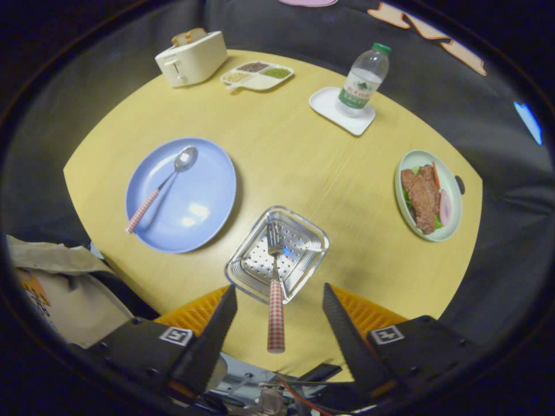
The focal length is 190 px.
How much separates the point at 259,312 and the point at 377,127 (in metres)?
0.479

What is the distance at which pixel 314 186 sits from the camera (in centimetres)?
30.7

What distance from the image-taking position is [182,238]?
270 mm

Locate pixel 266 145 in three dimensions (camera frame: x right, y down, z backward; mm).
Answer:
(-21, -129, -322)

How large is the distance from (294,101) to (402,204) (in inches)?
12.73

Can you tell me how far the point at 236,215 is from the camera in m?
0.293

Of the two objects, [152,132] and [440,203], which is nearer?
[440,203]

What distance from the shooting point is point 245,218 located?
0.293 meters

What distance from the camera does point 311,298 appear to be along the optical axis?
0.265 meters

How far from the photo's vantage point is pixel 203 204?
0.288m

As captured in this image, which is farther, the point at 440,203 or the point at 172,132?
the point at 172,132

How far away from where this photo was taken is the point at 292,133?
1.081 ft

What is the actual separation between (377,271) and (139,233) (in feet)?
1.338

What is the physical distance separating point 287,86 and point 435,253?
21.51 inches

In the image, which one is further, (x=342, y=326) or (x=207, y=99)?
(x=207, y=99)

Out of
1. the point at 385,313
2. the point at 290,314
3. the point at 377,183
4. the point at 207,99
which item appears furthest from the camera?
the point at 207,99

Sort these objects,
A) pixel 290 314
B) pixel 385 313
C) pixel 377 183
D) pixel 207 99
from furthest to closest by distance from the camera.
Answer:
pixel 207 99, pixel 377 183, pixel 290 314, pixel 385 313

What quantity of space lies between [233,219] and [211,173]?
9.7 cm

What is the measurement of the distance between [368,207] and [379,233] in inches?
2.15

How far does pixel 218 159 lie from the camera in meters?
0.296

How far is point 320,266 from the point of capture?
0.278 meters

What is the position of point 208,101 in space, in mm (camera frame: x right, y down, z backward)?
(-159, -282, -348)

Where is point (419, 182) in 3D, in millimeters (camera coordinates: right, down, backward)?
(265, -58, -280)
